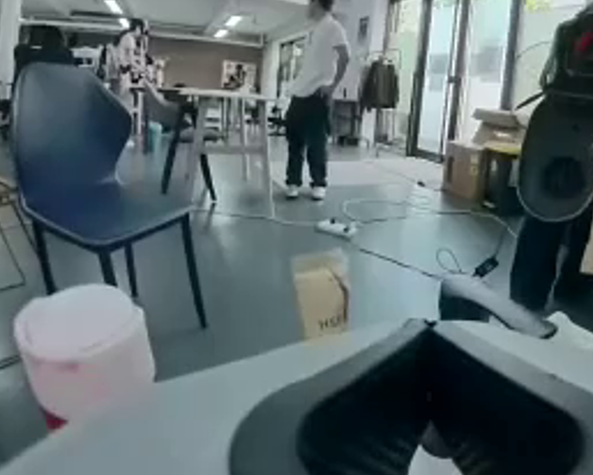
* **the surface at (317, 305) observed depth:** 0.24 meters
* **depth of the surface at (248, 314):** 1.35 meters
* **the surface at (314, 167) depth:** 2.71 meters
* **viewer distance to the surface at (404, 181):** 3.31 meters
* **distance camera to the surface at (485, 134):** 2.81 meters
